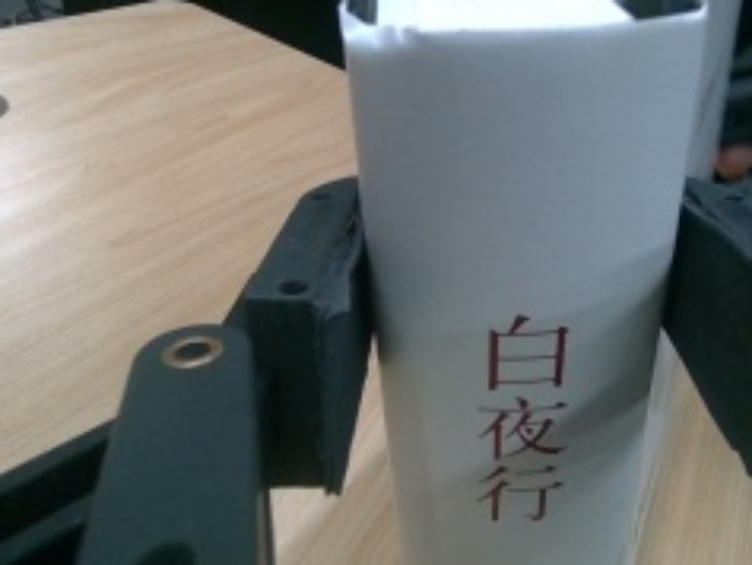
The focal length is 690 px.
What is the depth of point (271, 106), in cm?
48.6
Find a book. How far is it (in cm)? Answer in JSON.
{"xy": [521, 290], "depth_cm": 8.0}
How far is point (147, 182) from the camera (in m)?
0.375
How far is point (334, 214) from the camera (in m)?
0.092
